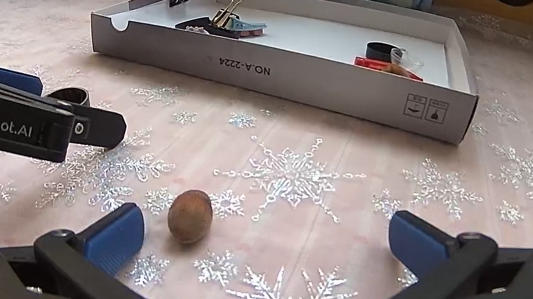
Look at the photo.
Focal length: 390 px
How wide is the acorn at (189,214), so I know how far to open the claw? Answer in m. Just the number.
0.018
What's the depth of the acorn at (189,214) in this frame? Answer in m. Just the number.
0.147
